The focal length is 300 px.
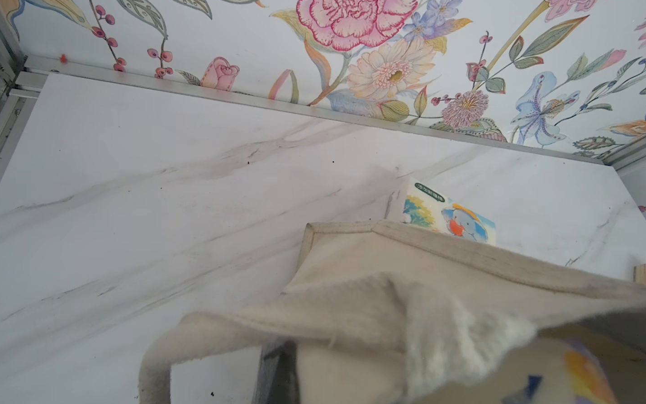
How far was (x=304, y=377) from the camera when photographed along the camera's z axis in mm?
79

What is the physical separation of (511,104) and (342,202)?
16.14 inches

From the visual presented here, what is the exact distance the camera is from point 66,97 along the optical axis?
1.172 ft

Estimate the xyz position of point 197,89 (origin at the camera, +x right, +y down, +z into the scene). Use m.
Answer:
(-0.194, -0.163, 0.448)

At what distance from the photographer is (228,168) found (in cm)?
39.7

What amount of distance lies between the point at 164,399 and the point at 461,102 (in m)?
0.613

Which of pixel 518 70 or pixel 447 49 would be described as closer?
pixel 447 49

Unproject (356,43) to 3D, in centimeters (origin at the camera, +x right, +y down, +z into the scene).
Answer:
(4.7, -21.8, 44.1)

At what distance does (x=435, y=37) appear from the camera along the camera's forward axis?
454 mm

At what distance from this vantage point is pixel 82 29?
365mm

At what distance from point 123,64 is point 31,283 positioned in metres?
0.295

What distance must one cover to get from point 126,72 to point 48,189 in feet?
0.662

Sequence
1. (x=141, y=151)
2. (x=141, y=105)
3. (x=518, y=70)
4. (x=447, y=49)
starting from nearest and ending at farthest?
(x=141, y=151), (x=141, y=105), (x=447, y=49), (x=518, y=70)

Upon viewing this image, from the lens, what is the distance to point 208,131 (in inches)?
16.12

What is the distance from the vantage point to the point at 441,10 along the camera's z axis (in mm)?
419

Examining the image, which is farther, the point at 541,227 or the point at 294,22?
the point at 541,227

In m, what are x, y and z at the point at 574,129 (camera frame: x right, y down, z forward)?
(0.538, -0.149, 0.690)

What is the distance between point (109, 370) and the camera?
27.0 centimetres

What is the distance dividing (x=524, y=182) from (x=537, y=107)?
145mm

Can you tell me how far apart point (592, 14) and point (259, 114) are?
1.647ft

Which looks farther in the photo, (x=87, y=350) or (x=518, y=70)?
(x=518, y=70)

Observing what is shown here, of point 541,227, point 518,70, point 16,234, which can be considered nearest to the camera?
point 16,234

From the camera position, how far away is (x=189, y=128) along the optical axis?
0.402 metres
